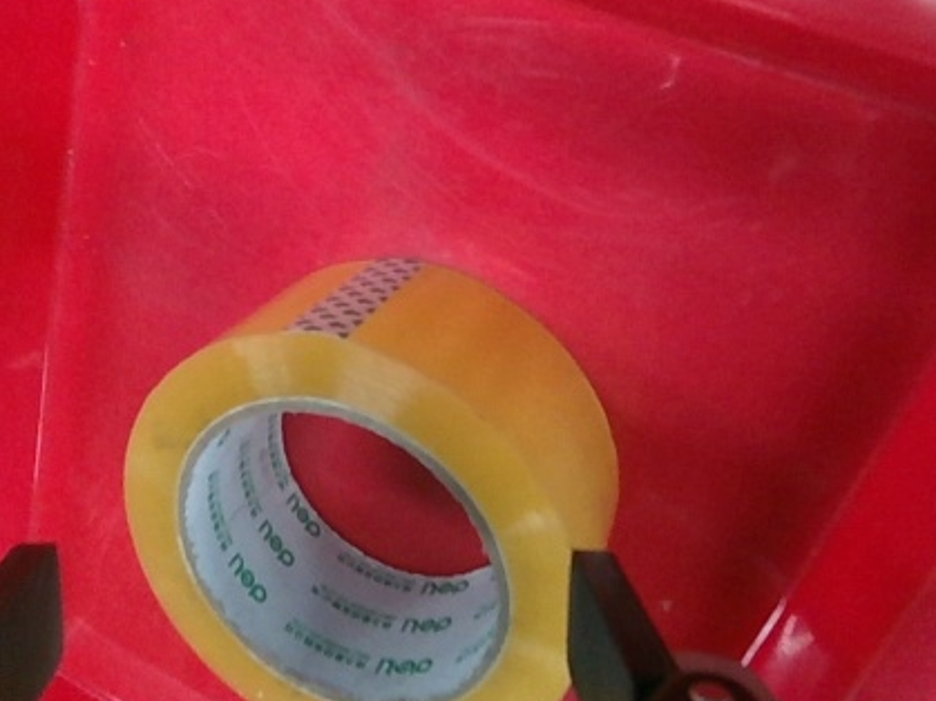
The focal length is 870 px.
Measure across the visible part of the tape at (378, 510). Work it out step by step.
Real size ~ 11.9 cm
Opposite edges: (201, 655), (588, 387)
Apparent size = sqrt((588 - 201)**2 + (655 - 387)**2) = 471 px
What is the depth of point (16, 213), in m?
0.244
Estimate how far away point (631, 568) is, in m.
0.221
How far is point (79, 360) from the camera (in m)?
0.272
